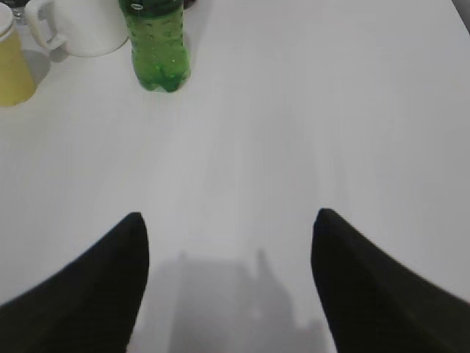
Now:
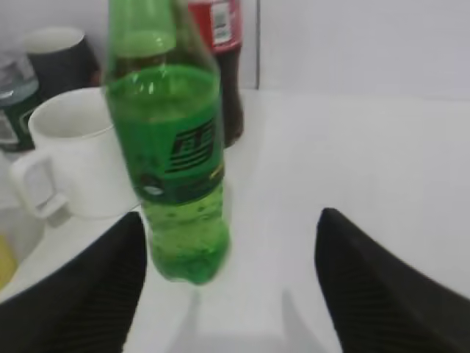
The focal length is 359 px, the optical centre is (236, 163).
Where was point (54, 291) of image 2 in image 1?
on the gripper
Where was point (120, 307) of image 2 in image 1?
on the gripper
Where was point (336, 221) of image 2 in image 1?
on the gripper
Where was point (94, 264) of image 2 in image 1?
on the gripper
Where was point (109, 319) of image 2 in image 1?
on the gripper
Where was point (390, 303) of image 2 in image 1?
on the gripper
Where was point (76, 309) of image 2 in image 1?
on the gripper
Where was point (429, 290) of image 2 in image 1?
on the gripper
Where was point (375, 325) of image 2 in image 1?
on the gripper
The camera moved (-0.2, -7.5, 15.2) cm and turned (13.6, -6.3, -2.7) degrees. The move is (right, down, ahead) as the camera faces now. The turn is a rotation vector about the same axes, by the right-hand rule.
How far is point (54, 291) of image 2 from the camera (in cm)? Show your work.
Same point in image 1: it moves with the camera, so can't triangulate
Depth ~ 7.5 cm
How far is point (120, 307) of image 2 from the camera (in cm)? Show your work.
Same point in image 1: it moves with the camera, so can't triangulate
Depth ~ 9.8 cm
